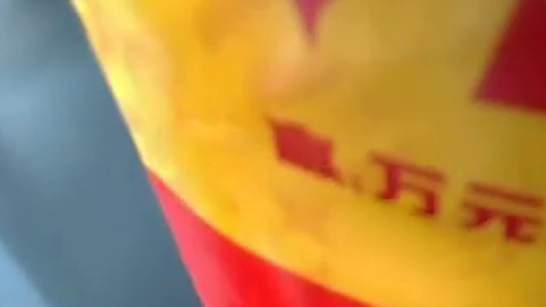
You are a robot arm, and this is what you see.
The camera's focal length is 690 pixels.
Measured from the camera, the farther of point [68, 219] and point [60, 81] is point [60, 81].
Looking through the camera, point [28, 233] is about 38 cm away.
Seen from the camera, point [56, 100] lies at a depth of 46 cm.
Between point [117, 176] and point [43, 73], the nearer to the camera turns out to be point [117, 176].
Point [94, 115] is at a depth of 44 cm.
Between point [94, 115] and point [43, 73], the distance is 6 cm.
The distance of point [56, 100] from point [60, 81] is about 2 cm.
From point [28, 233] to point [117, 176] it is 5 cm.
